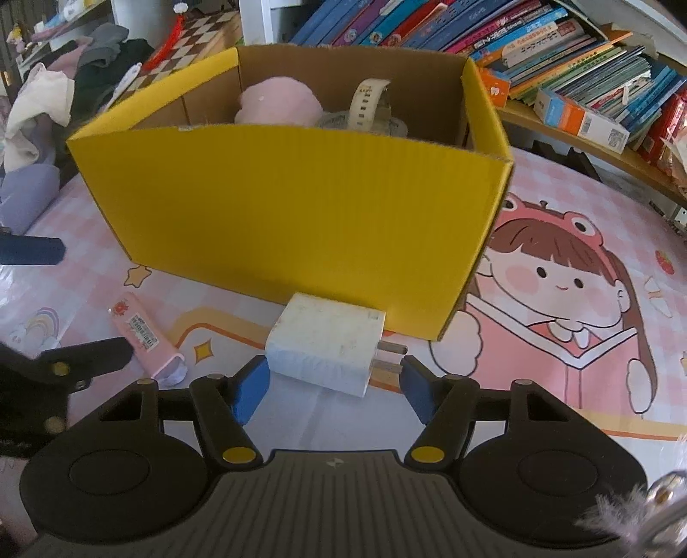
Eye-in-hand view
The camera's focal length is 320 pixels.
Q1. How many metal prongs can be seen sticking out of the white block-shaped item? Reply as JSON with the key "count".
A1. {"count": 2}

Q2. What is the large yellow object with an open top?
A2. It is a cardboard box.

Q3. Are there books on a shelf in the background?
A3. Yes, there are.

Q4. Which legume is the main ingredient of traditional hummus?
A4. Chickpeas

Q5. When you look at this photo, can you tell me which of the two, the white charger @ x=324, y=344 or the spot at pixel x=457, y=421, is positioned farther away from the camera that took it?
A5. the white charger @ x=324, y=344

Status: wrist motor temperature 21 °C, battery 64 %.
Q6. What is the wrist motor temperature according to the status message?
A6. 21 °C

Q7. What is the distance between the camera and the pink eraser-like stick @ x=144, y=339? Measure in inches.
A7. That's 6.5 in.

